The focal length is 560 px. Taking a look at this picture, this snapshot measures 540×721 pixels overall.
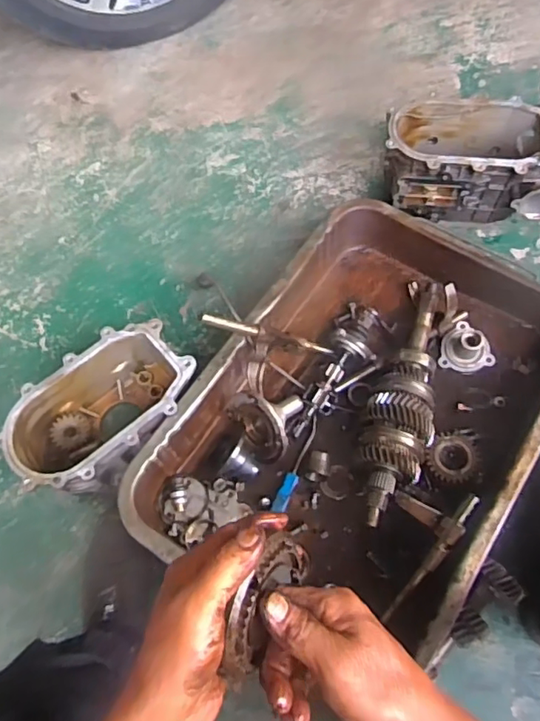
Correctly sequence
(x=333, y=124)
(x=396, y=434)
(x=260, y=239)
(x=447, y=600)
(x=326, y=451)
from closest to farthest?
1. (x=447, y=600)
2. (x=396, y=434)
3. (x=326, y=451)
4. (x=260, y=239)
5. (x=333, y=124)

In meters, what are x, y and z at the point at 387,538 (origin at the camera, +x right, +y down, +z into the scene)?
(0.164, 0.250, 0.791)

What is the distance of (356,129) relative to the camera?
116.9 cm

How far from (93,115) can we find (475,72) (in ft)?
2.74

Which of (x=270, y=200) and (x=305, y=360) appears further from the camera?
(x=270, y=200)

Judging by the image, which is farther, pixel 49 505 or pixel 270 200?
pixel 270 200

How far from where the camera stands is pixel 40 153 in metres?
1.14

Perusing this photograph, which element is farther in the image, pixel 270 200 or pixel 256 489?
pixel 270 200

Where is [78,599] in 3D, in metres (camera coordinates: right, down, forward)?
(-0.271, 0.337, 0.796)

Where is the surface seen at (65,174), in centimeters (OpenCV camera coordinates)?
(-40.6, -36.9, 111.9)

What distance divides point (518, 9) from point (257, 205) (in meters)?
0.82

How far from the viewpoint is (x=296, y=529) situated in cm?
81.1

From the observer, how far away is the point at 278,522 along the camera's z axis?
39.3cm

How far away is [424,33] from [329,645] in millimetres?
1429

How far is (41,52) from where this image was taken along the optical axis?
129.4 cm

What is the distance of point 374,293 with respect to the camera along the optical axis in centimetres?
96.6

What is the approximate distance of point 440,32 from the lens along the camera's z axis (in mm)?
1332

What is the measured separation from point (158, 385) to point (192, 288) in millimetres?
199

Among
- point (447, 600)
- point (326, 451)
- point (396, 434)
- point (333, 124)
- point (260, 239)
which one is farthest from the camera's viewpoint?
point (333, 124)

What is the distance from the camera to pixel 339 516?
0.82 meters

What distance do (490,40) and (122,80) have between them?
0.83 meters

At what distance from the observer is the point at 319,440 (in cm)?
88.0

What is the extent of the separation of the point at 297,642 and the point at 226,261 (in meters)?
0.77
